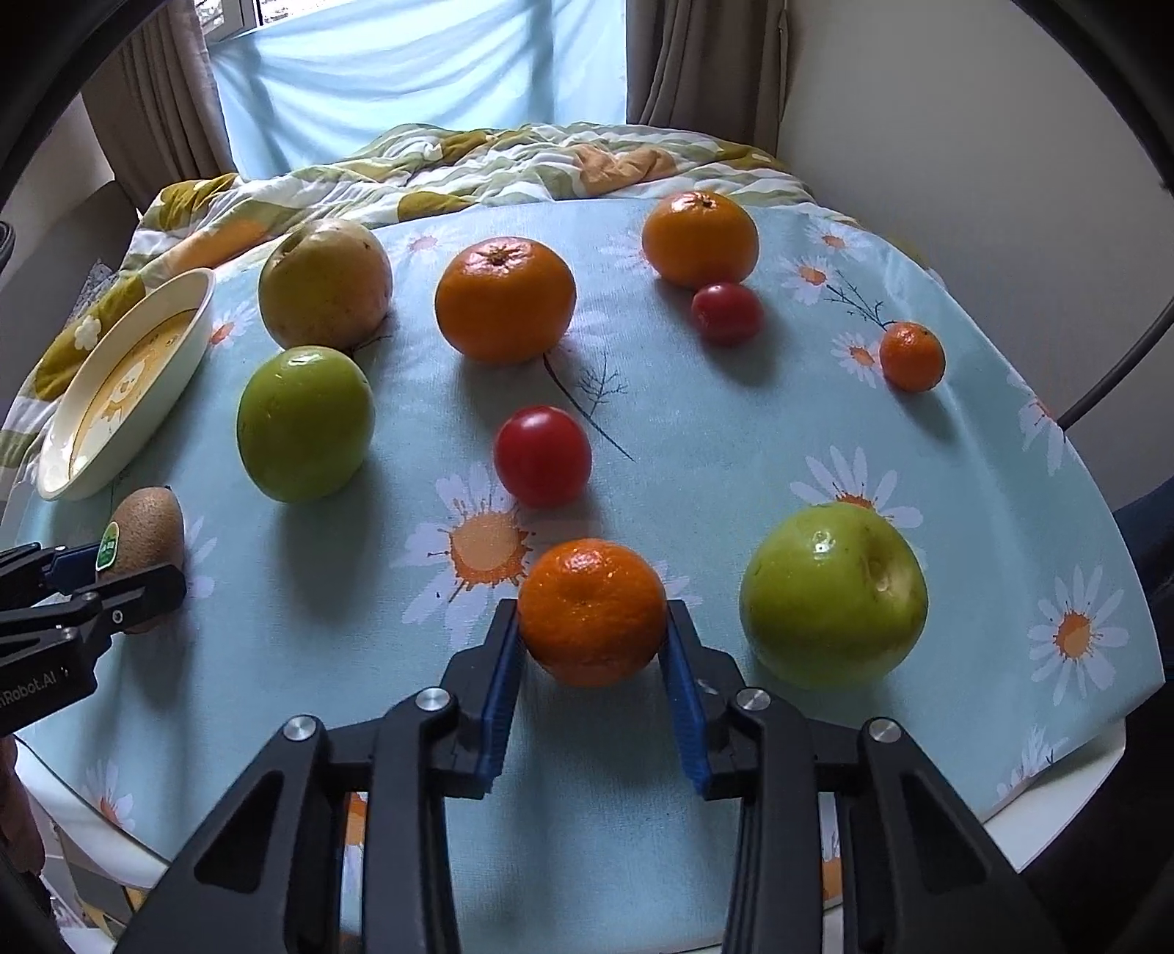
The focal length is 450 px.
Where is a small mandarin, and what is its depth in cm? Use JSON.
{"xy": [593, 610], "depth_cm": 9.7}
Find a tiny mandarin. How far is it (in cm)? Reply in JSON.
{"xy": [912, 357], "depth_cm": 16.4}
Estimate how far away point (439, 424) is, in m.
0.168
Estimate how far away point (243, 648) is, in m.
0.122
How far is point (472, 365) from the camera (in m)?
0.183
